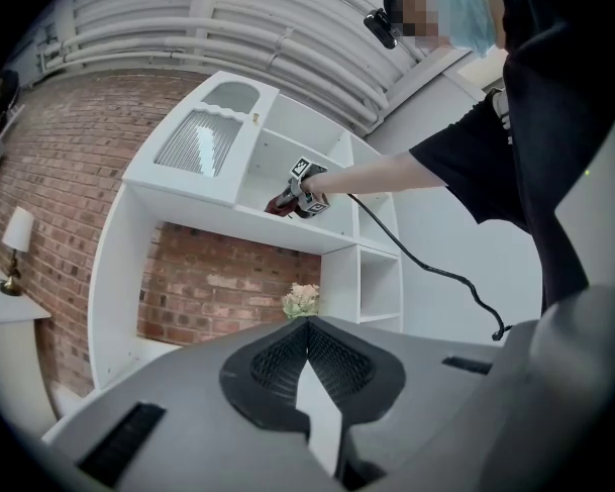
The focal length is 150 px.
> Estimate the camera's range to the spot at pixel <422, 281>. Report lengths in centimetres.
81.3
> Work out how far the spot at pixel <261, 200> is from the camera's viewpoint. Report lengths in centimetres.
63.5
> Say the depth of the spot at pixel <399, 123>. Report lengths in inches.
42.9
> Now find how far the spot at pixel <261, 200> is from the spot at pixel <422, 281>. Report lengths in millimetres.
1023
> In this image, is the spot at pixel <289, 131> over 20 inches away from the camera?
Yes
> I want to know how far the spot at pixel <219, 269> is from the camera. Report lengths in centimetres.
56.2
